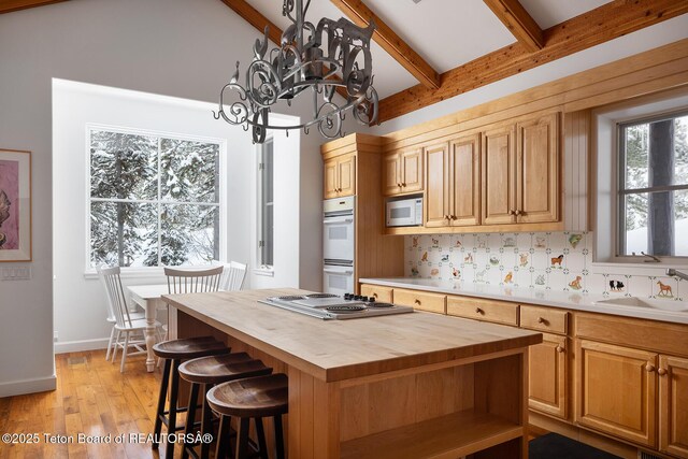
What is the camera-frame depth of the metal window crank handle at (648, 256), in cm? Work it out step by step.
Edge pixels: (631, 252), (661, 262)
Real size across the line of sight ~ 19.2 cm
Apparent size = sqrt((661 - 631)**2 + (262 - 252)**2) = 32 px
Focal length ~ 470 px
Distance = focal length * real size / apparent size = 470 * 19.2 / 32 = 282.0 cm
